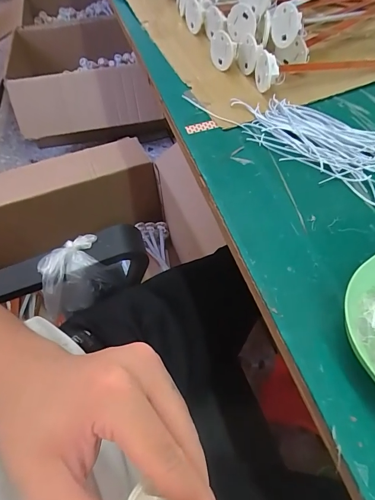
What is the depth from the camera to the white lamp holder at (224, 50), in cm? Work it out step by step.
Edge pixels: (223, 30), (222, 71)
True span parallel to the image plane ≈ 4.6 cm
Span in the image = √((223 − 222)² + (71 − 30)²) = 41 px
Focal length ≈ 340 px
Depth = focal length × true span / span in the image = 340 × 4.6 / 41 = 38.1 cm
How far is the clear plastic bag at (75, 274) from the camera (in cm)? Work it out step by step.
Edge pixels: (46, 317), (122, 269)
True span parallel to the image plane ≈ 12.2 cm
Span in the image = √((122 − 46)² + (317 − 269)²) = 90 px
Depth = focal length × true span / span in the image = 340 × 12.2 / 90 = 46.1 cm
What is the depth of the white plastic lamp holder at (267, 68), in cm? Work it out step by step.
Edge pixels: (264, 49), (264, 93)
True span parallel to the image plane ≈ 4.5 cm
Span in the image = 93 − 49 = 44 px
Depth = focal length × true span / span in the image = 340 × 4.5 / 44 = 34.8 cm
